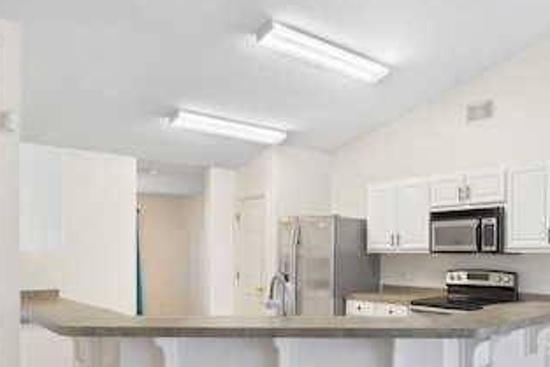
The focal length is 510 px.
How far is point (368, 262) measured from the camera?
18.0 feet

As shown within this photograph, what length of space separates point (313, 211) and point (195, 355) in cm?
407

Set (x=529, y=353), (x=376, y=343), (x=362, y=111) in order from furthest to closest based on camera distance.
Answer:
(x=362, y=111)
(x=529, y=353)
(x=376, y=343)

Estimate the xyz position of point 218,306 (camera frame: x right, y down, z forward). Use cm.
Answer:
(-68, 157, 642)

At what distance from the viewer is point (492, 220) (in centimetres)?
399

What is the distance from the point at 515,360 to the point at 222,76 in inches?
123

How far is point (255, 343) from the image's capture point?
211 centimetres

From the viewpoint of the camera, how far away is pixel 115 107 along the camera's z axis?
15.7 ft

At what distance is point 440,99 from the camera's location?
5047mm

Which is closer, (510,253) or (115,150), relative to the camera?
(510,253)

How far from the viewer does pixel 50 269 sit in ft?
13.8

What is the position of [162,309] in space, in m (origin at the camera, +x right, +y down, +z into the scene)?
(-1.92, 2.25, 9.05)

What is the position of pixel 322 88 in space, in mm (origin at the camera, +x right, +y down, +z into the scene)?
(459, -835, 4715)

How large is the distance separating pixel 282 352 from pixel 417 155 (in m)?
3.63

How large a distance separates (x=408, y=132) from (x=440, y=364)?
3.69 m

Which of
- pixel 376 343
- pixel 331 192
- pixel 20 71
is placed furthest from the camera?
pixel 331 192

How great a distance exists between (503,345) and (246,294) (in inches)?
169

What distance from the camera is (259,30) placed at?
376 centimetres

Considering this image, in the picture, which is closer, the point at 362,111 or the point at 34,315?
the point at 34,315

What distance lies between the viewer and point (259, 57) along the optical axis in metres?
4.13

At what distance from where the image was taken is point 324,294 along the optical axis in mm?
5199

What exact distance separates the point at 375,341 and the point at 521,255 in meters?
2.79
